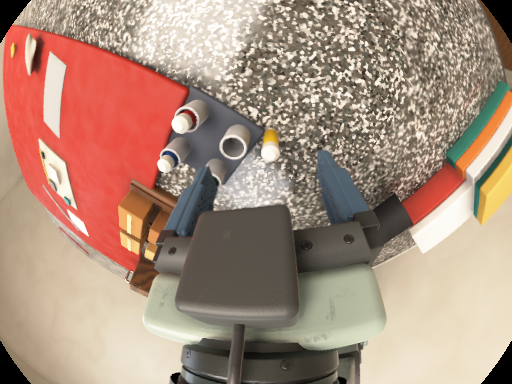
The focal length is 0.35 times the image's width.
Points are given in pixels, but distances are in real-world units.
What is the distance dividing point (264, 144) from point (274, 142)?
1.1cm

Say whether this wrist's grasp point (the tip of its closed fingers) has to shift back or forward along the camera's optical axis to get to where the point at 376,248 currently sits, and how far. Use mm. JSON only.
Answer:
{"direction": "back", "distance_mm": 90}

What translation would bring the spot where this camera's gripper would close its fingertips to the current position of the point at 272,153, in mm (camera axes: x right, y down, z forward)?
(9, -20, 18)

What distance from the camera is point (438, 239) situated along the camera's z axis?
0.224 metres

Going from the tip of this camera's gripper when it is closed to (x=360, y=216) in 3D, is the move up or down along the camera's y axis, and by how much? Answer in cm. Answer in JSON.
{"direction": "down", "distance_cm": 3.1}

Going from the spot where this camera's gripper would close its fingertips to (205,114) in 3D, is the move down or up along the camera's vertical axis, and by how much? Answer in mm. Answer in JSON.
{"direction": "up", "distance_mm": 70}

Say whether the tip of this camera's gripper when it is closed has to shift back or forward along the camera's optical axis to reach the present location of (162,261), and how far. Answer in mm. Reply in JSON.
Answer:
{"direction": "back", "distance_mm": 86}

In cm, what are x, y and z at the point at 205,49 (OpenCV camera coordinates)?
(-5.7, -16.1, 15.1)

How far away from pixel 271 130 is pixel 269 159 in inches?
2.03

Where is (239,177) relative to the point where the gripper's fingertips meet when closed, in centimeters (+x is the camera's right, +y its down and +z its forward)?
(-3.2, -0.3, 11.0)

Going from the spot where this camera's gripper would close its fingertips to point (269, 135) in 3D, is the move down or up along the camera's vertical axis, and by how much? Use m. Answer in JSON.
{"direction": "up", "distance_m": 0.046}

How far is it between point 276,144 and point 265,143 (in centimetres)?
1.2

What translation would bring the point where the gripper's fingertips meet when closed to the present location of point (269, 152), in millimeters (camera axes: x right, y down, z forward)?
(6, -21, 18)

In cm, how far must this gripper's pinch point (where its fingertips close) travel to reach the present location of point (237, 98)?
10.2

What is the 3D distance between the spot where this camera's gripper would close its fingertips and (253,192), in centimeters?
12.9

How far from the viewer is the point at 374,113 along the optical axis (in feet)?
0.586

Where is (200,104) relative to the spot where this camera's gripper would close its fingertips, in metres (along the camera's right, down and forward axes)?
(-0.070, -0.080, 0.021)

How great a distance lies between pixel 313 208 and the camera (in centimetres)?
29.5

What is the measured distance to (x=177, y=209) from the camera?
0.375 feet

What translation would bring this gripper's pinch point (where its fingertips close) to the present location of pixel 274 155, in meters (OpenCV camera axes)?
(0.011, -0.018, 0.019)
